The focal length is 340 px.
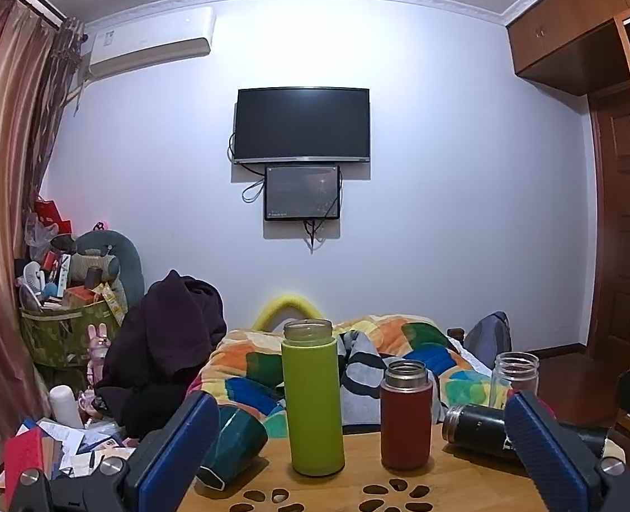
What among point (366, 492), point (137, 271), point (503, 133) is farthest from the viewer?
point (503, 133)

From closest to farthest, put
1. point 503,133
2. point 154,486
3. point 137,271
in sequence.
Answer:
point 154,486 < point 137,271 < point 503,133

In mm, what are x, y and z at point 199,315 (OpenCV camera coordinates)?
(-368, 178, 1032)

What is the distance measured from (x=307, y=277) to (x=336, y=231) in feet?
0.985

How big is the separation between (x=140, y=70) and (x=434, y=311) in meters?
2.428

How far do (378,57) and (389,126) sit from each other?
47.0 centimetres

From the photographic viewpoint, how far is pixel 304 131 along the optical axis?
1.796m

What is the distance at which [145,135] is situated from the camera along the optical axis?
1.814 metres

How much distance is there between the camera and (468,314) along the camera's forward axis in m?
1.972

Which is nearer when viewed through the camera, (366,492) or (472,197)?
(366,492)

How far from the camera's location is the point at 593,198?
1.924m

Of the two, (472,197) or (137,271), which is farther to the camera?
(472,197)

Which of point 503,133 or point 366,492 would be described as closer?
point 366,492

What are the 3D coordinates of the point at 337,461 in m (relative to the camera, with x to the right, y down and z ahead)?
(0.020, 0.236, 0.347)

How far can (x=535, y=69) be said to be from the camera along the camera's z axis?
67.83 inches

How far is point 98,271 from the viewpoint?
1599 millimetres

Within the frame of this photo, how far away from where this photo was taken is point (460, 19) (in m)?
1.833

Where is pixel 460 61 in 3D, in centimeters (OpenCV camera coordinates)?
(89.4, -131.5, 185.7)

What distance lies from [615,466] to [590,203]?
277.5 cm

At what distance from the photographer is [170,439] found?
0.268 ft

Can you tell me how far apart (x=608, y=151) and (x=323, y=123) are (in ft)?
6.636

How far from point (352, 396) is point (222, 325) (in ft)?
2.169

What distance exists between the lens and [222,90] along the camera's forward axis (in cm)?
181.5
